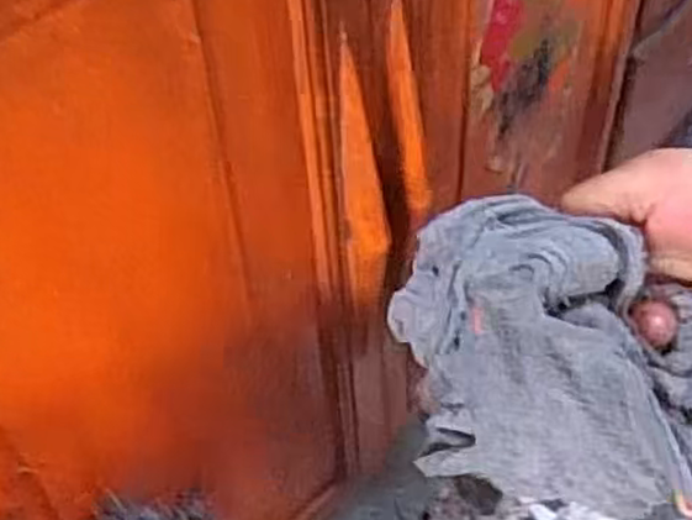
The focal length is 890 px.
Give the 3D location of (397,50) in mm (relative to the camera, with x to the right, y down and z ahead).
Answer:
(22, -90, 379)

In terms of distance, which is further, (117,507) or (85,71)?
(117,507)

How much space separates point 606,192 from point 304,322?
206 millimetres

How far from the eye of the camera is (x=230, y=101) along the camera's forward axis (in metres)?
0.333

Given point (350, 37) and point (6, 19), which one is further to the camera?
point (350, 37)

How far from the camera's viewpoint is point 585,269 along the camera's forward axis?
0.992 feet

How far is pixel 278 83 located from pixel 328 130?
42 mm

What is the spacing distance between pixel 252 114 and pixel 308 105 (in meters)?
0.029

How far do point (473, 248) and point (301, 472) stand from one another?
11.49 inches

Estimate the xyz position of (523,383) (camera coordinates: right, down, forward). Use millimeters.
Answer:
(66, 46, 333)

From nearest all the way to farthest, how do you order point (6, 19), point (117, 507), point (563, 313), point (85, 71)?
1. point (6, 19)
2. point (85, 71)
3. point (563, 313)
4. point (117, 507)

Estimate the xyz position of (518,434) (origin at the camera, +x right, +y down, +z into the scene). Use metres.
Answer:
(0.065, 0.066, 0.339)

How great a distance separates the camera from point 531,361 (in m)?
0.329

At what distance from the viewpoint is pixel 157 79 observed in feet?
0.986

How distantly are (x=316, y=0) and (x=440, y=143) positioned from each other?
16.8 cm

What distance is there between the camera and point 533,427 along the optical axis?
1.101 ft

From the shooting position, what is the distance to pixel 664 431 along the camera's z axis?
31.9 cm

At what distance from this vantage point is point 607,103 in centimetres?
64.8

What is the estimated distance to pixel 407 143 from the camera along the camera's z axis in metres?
0.417

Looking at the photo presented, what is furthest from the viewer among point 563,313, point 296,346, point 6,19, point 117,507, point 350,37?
point 296,346

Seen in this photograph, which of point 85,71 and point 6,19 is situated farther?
point 85,71

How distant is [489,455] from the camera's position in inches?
13.87

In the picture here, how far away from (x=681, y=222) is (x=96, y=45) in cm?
21.2
